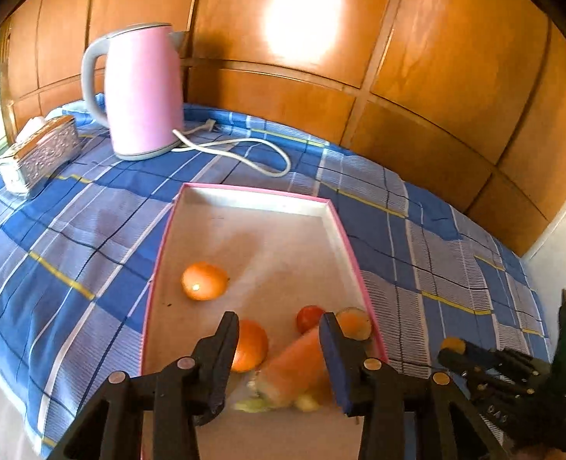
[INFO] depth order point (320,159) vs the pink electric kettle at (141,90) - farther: Point (320,159).
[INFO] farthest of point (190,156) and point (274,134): Point (274,134).
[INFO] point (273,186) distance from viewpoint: 35 centimetres.
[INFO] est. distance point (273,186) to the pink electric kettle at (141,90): 27 centimetres.
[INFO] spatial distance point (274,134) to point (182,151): 20 centimetres.
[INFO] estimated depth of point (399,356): 19 centimetres.
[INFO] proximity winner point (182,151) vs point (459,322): Point (459,322).
